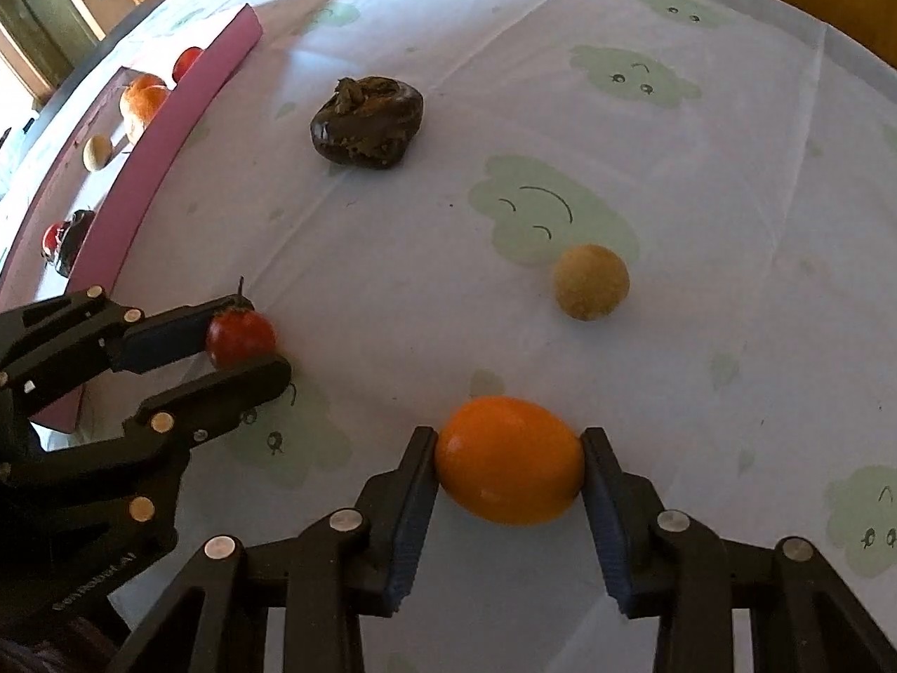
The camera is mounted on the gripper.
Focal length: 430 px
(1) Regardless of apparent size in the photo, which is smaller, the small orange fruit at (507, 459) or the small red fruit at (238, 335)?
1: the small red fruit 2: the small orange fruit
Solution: 1
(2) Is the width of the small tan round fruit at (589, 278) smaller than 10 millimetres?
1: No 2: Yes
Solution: 1
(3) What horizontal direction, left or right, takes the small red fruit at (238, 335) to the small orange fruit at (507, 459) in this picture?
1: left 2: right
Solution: 2
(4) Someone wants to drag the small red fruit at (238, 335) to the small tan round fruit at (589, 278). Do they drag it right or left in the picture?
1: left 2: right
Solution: 2
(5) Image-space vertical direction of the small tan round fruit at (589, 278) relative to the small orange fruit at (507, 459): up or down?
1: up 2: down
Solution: 1
